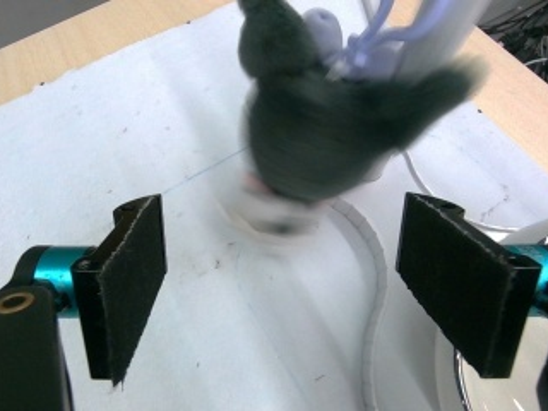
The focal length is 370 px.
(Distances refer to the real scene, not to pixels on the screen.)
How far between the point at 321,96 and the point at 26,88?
279mm

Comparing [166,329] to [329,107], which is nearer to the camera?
[329,107]

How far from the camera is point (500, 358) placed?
0.081 metres

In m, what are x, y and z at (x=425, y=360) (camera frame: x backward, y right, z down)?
(-0.193, 0.076, 0.078)

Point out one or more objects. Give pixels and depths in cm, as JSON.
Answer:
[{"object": "plush toy", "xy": [326, 129], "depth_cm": 14.0}]

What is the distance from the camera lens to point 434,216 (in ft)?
0.318

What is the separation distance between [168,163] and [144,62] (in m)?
0.097

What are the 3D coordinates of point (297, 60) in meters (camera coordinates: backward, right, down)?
(-0.142, 0.009, -0.055)

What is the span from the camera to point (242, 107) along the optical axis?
0.269 meters

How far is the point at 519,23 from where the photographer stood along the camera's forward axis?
1168 millimetres

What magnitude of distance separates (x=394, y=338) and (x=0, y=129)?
29.9 centimetres

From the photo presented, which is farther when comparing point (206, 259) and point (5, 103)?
point (5, 103)

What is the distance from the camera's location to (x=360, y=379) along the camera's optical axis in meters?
0.198

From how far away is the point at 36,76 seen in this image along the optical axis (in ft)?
0.982

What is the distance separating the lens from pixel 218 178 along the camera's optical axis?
245mm

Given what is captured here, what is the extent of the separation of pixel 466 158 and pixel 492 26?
1.168 meters

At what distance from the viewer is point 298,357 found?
20.1 centimetres

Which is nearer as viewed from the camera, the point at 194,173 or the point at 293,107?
the point at 293,107
